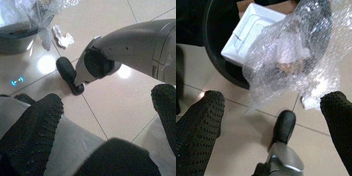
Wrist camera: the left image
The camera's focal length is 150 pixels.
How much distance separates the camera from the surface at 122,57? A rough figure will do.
Maybe 27 cm.
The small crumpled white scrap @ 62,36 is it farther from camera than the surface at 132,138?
no
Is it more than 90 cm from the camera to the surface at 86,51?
no
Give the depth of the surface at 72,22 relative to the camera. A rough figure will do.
The camera is 65 cm from the surface at 72,22.
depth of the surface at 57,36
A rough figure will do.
63 cm from the camera.
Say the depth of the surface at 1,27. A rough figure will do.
38 cm, roughly.
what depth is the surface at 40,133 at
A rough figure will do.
Looks like 7 cm.
